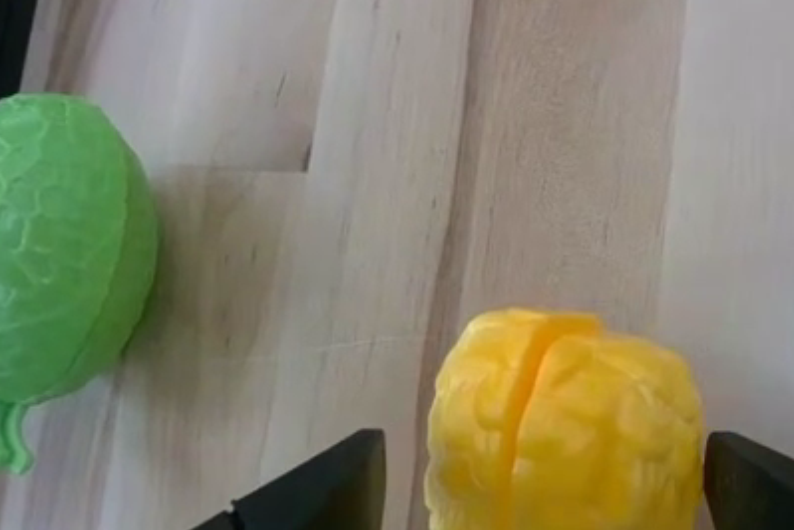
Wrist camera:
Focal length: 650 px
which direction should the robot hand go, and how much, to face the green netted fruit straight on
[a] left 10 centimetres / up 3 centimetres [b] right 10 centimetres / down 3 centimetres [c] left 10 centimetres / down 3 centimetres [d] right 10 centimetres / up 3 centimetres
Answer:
a
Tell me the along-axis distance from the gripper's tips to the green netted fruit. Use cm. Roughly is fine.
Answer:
3 centimetres
